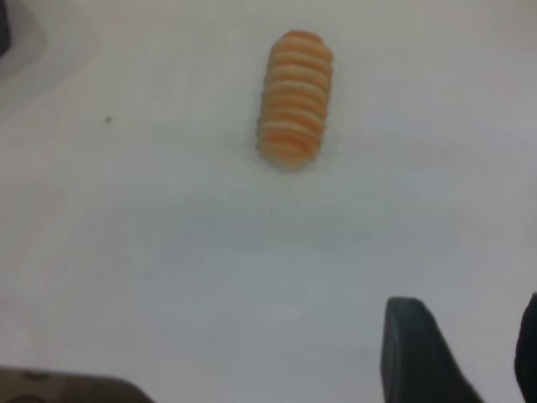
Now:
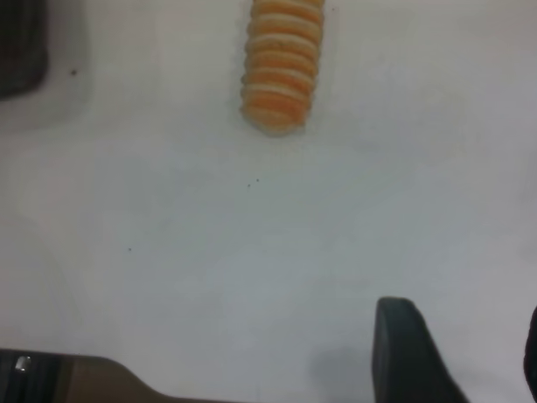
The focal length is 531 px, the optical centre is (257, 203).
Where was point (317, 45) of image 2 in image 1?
[326, 91]
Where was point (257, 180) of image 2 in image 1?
[270, 211]
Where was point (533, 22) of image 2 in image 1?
[526, 75]
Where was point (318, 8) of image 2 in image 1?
[327, 62]
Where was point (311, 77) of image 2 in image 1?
[321, 118]
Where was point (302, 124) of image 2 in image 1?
[312, 159]
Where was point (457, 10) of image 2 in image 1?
[455, 66]
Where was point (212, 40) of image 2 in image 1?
[232, 92]
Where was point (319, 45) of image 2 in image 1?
[329, 93]
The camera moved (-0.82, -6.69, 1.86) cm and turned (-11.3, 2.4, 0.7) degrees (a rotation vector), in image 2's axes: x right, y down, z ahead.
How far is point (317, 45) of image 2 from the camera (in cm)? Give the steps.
In image 1: (326, 91)
Lens distortion: small
Without the rotation = (326, 91) rotated by (11.3, -2.4, -0.7) degrees = (305, -25)
Shift in y = -25 − 45 = -70 px
Pixels from centre = -25 − 203 = -228 px
Depth = (focal length × move down − pixels from centre × move ahead) ÷ shift = (531 × (-6.69) − (-228) × 1.86) ÷ (-70) = (-3552.39 − (-424.08)) ÷ (-70) = -3128.31 ÷ (-70) = 44.7 cm
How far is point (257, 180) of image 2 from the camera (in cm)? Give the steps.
In image 1: (270, 211)
Lens distortion: small
Without the rotation = (270, 211) rotated by (11.3, -2.4, -0.7) degrees = (247, 105)
Shift in y = 105 − 180 = -75 px
Pixels from centre = 105 − 203 = -98 px
Depth = (focal length × move down − pixels from centre × move ahead) ÷ shift = (531 × (-6.69) − (-98) × 1.86) ÷ (-75) = (-3552.39 − (-182.28)) ÷ (-75) = -3370.11 ÷ (-75) = 44.9 cm
